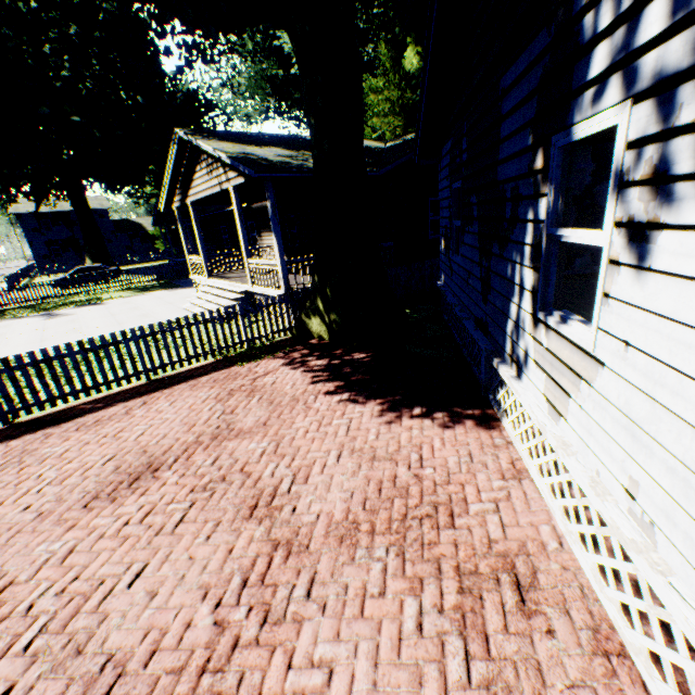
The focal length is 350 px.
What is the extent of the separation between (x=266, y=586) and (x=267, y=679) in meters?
0.71

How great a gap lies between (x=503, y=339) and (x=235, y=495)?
13.2ft

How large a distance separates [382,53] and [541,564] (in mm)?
23159

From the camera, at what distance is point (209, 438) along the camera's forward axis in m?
5.59

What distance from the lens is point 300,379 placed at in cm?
735

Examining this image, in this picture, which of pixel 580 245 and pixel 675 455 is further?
pixel 580 245

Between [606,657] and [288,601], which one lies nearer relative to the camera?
[606,657]

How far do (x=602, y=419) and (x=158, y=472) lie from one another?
524 centimetres

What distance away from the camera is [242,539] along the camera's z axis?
370 centimetres

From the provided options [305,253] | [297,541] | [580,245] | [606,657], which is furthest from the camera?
[305,253]

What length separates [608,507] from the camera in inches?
92.4

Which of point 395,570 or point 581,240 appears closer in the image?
point 581,240

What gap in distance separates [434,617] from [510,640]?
556 millimetres

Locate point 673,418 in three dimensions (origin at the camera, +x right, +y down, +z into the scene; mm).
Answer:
(1746, 381, 1859)

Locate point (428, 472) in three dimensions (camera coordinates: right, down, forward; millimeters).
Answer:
(1012, 1569, 4348)

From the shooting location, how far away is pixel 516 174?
389 centimetres

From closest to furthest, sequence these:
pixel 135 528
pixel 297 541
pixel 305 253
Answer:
pixel 297 541 → pixel 135 528 → pixel 305 253

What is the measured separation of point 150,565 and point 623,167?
5140mm

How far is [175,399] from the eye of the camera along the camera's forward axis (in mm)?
7066

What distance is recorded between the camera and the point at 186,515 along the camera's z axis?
4.09 m

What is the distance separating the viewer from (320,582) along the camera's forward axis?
316cm

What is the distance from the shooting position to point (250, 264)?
41.4 feet

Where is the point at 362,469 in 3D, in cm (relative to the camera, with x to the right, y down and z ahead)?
(19, 159, 453)
